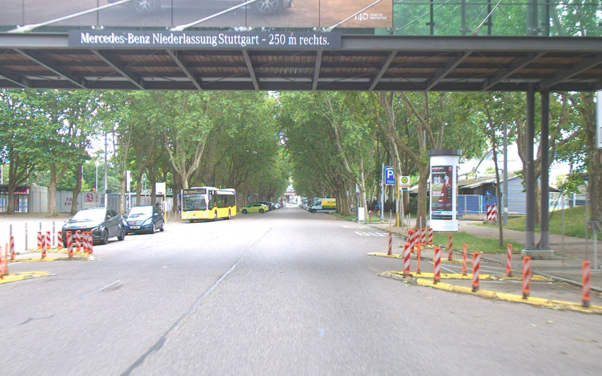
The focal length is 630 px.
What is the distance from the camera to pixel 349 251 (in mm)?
20421

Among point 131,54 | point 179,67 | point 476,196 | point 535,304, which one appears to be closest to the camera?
point 535,304

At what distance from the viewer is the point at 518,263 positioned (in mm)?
17219

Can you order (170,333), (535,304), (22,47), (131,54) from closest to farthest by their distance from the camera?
(170,333) → (535,304) → (22,47) → (131,54)

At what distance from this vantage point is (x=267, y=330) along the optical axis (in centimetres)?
770

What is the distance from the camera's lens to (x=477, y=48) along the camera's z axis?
14097 millimetres

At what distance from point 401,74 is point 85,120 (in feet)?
164

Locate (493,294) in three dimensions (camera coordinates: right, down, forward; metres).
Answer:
(3.40, 1.79, 11.06)

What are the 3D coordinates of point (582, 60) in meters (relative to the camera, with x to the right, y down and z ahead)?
(7.21, -3.12, 16.14)

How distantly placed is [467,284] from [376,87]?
7.92 meters

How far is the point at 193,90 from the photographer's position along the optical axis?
18987 mm

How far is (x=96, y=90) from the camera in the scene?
18935mm

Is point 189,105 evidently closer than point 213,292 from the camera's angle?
No

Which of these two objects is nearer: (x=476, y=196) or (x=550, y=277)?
(x=550, y=277)

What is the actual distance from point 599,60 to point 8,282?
46.7 feet

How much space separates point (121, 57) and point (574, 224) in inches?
1072

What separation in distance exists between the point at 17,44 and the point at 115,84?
16.6 feet

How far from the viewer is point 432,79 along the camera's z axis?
18.3 m

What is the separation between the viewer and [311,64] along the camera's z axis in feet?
54.4

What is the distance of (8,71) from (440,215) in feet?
67.4

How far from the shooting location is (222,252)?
19653mm

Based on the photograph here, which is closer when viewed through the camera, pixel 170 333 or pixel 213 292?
pixel 170 333

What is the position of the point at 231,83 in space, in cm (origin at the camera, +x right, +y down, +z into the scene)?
(-208, -300, 1903)
